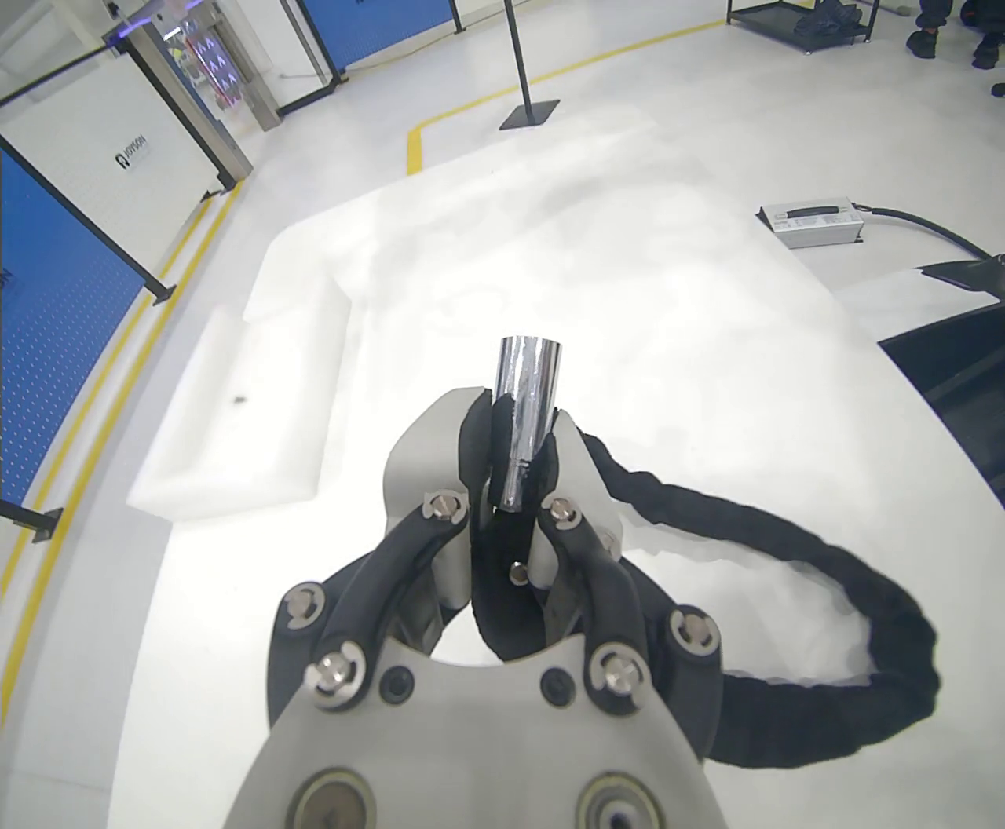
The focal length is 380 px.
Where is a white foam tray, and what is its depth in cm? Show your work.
Pixel: (234, 416)
Opposite edges: (212, 517), (320, 275)
Size in pixels = sqrt((320 - 212)**2 + (517 - 275)**2) = 265 px
Real size ~ 26.4 cm
Depth = focal length * real size / size in pixels = 380 * 26.4 / 265 = 37.9 cm
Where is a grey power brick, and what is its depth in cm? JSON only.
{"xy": [812, 225], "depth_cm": 101.3}
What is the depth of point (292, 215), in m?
2.328
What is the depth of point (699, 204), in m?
0.363
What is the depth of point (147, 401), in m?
1.678
